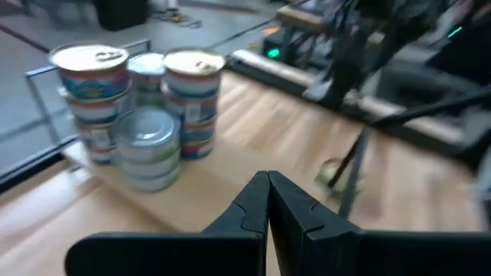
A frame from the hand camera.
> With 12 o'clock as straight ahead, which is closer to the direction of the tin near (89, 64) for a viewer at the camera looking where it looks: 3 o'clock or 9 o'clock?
9 o'clock
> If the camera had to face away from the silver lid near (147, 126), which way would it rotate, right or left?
Right
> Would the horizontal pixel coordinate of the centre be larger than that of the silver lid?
Yes
